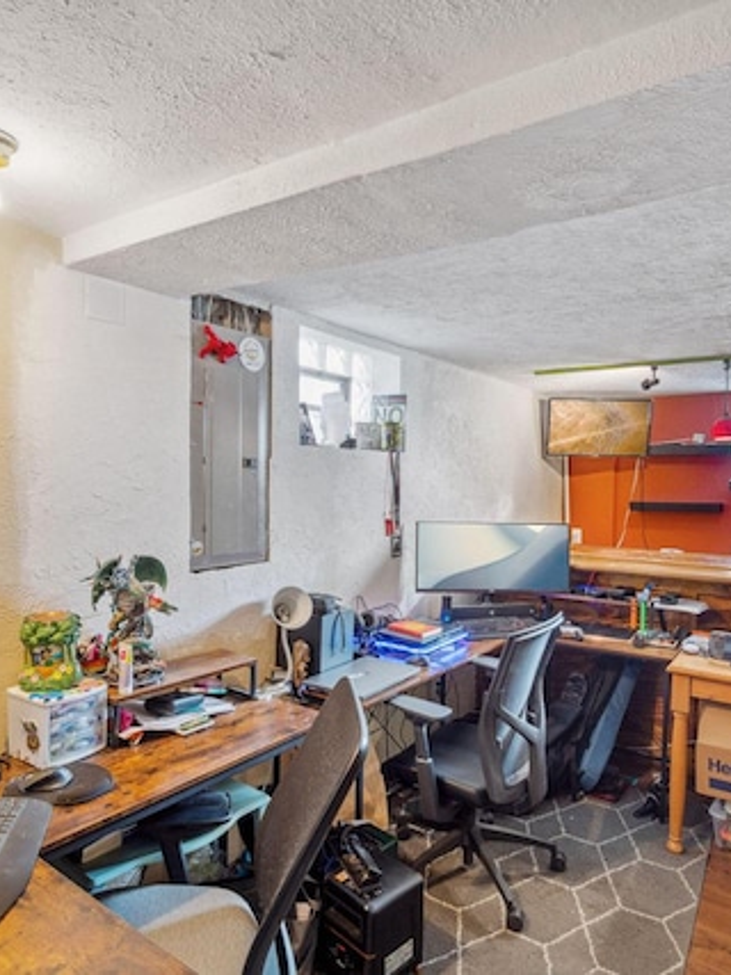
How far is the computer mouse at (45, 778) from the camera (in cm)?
147.7
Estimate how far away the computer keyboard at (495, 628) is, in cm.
329.9
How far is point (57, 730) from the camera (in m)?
1.634
